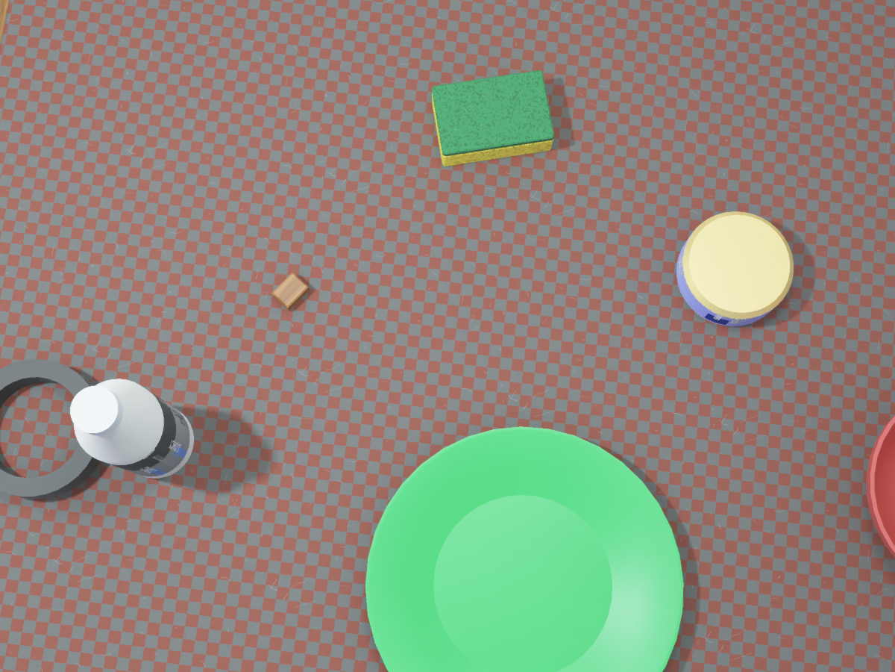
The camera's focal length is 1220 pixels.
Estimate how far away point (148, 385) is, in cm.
94.5
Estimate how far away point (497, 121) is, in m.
0.957
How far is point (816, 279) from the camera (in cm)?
96.4
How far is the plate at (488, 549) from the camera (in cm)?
90.2
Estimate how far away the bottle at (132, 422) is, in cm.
79.4
